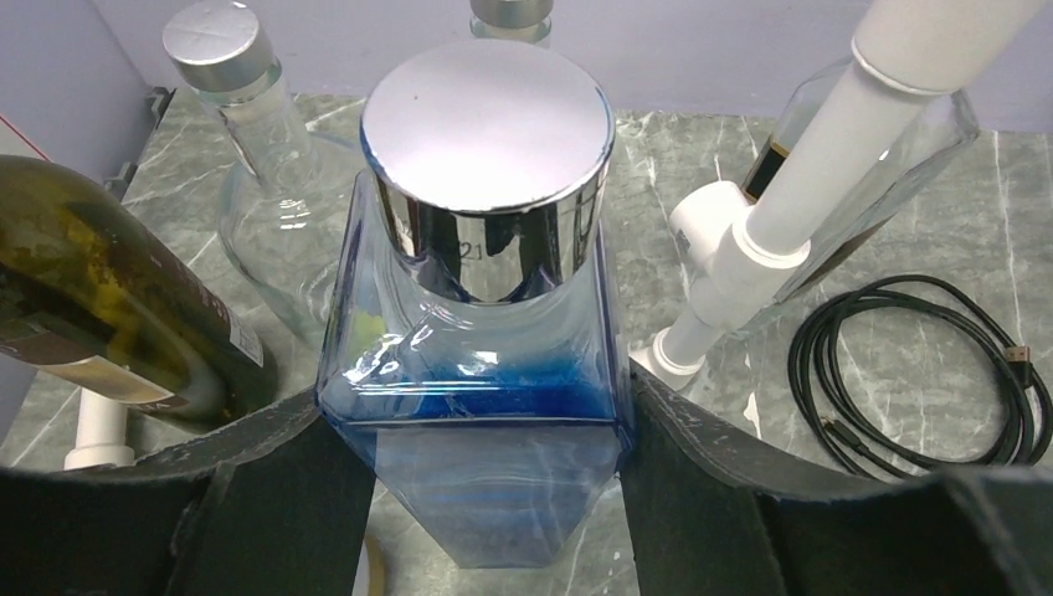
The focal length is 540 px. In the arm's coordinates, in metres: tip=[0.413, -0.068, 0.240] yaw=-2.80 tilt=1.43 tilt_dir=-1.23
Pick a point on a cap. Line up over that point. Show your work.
Cap: pixel (488, 129)
Where the gripper would land: (503, 364)
Error right in the picture ≈ -0.002 m
Error up in the picture ≈ 0.000 m
Picture right, in the arm's axes = (cos(yaw), sin(yaw)) = (cos(-2.80), sin(-2.80)) = (-0.942, -0.335)
Picture up, in the arm's axes = (-sin(yaw), cos(yaw)) = (0.335, -0.942)
Move = error right × picture right + error up × picture up = -0.002 × (-0.942, -0.335) + 0.000 × (0.335, -0.942) = (0.002, 0.001) m
Target = tip + move = (0.413, -0.068) + (0.002, 0.001) = (0.415, -0.067) m
Length of the move = √(0.002² + 0.001²) = 0.002 m
Lined up already (within 0.02 m)? 0.002 < 0.02, so yes
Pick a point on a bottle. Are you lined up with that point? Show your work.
Bottle: pixel (118, 323)
Where the gripper would land: (503, 364)
Error right in the picture ≈ -0.168 m
Error up in the picture ≈ 0.047 m
Picture right, in the arm's axes = (cos(yaw), sin(yaw)) = (cos(-2.80), sin(-2.80)) = (-0.942, -0.335)
Picture up, in the arm's axes = (-sin(yaw), cos(yaw)) = (0.335, -0.942)
Move = error right × picture right + error up × picture up = -0.168 × (-0.942, -0.335) + 0.047 × (0.335, -0.942) = (0.174, 0.012) m
Target = tip + move = (0.413, -0.068) + (0.174, 0.012) = (0.587, -0.056) m
Length of the move = √(0.174² + 0.012²) = 0.174 m
Lined up (within 0.02 m)? 0.174 ≥ 0.02, so no
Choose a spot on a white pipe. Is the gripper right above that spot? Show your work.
White pipe: pixel (99, 450)
Where the gripper would land: (503, 364)
Error right in the picture ≈ -0.242 m
Error up in the picture ≈ 0.023 m (as if seen from straight overhead; perspective puts the point's pixel below the landing spot)
Picture right, in the arm's axes = (cos(yaw), sin(yaw)) = (cos(-2.80), sin(-2.80)) = (-0.942, -0.335)
Picture up, in the arm's axes = (-sin(yaw), cos(yaw)) = (0.335, -0.942)
Move = error right × picture right + error up × picture up = -0.242 × (-0.942, -0.335) + 0.023 × (0.335, -0.942) = (0.236, 0.059) m
Target = tip + move = (0.413, -0.068) + (0.236, 0.059) = (0.649, -0.009) m
Length of the move = √(0.236² + 0.059²) = 0.243 m
Lined up (within 0.02 m)? 0.243 ≥ 0.02, so no
